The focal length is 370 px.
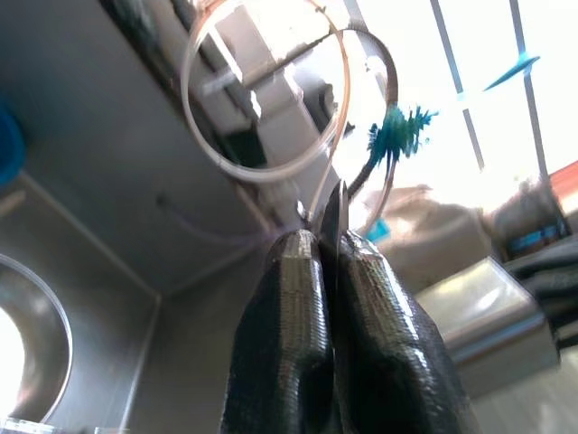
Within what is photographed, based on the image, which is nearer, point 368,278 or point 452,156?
point 368,278

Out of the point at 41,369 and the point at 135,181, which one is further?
the point at 135,181

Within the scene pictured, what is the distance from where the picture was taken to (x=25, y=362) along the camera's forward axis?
1.085ft

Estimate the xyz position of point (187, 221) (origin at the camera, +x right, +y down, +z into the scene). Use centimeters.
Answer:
(-15.3, 1.0, 52.3)

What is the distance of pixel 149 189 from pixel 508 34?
577 millimetres

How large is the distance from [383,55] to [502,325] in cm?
32.9

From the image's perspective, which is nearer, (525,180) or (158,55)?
(158,55)

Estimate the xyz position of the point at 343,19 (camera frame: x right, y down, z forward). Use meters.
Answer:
(0.064, -0.246, 0.446)

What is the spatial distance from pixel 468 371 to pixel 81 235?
51.4 centimetres

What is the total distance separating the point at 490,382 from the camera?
0.390 metres

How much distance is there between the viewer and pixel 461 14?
51.8cm

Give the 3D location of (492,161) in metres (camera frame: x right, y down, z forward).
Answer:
(0.360, -0.097, 0.639)

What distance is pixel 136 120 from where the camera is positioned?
446 mm

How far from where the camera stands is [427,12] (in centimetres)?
51.2

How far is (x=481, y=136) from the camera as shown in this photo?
24.29 inches

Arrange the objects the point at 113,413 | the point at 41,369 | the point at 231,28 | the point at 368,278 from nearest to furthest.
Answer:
the point at 368,278
the point at 41,369
the point at 113,413
the point at 231,28

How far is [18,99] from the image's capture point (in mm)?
417

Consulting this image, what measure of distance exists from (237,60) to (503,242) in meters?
0.455

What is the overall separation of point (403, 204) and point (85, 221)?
457mm

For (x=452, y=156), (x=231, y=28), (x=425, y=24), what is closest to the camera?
(x=231, y=28)

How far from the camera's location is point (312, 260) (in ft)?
0.240

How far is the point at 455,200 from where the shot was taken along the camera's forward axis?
1.642ft

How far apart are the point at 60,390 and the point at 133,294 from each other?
20.7cm
